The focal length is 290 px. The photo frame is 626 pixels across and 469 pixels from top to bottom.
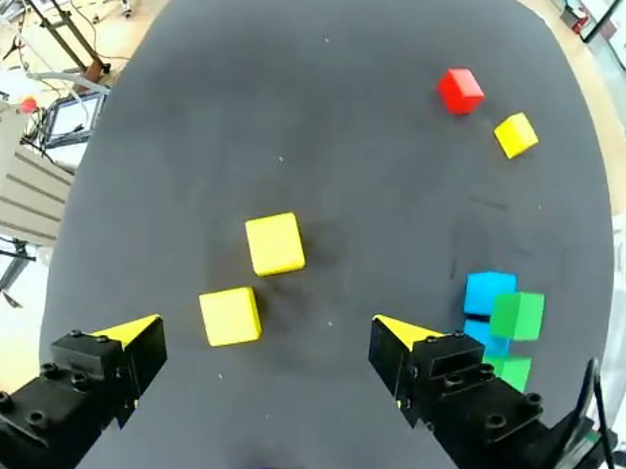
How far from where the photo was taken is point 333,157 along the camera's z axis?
21.0 cm

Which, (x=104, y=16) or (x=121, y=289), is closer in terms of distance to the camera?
(x=121, y=289)

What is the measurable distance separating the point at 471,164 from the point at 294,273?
18.2 centimetres

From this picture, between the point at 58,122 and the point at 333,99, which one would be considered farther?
the point at 58,122

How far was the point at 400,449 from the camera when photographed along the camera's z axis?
177 millimetres

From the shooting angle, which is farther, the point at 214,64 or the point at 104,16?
the point at 104,16

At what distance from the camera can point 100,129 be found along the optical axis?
197mm

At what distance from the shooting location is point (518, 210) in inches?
8.74

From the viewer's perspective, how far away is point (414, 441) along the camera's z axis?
0.179 metres

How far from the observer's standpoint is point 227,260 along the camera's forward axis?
7.49 inches

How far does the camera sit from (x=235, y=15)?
0.231 m

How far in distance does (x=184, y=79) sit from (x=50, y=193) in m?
0.430

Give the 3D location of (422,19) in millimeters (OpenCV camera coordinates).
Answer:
(144, -255, 255)

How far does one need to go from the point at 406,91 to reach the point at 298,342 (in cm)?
23.0

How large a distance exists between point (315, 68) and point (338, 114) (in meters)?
0.054

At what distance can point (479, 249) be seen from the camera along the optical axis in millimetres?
211

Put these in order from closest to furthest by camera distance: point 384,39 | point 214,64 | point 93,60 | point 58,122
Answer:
point 214,64
point 384,39
point 58,122
point 93,60

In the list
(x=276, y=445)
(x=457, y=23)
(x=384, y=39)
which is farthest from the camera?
(x=457, y=23)

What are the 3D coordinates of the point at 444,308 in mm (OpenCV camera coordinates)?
(102, 58, 200)

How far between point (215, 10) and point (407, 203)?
0.939ft

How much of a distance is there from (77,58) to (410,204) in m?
1.725

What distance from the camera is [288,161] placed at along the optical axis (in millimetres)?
207

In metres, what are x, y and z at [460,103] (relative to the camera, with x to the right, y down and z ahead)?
(0.138, -0.115, 0.215)
